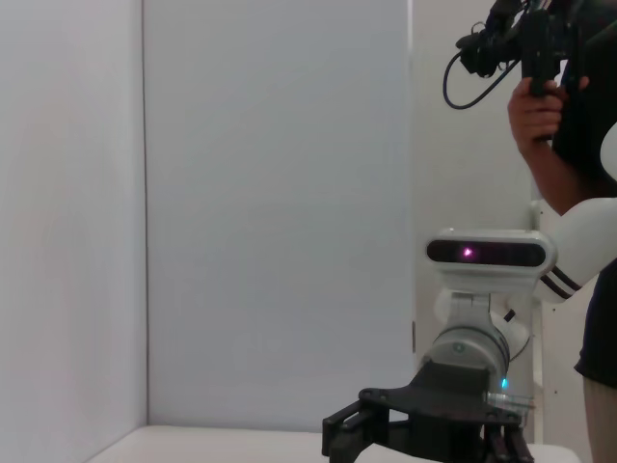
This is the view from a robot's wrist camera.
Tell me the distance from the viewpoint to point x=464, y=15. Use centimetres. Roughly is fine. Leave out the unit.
157
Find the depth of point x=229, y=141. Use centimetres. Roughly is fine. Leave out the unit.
82
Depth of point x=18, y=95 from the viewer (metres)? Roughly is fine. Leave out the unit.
0.59
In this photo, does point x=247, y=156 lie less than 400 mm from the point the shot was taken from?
No
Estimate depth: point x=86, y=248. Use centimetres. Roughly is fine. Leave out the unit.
71
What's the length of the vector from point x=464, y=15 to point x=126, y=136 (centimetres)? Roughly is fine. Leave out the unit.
112
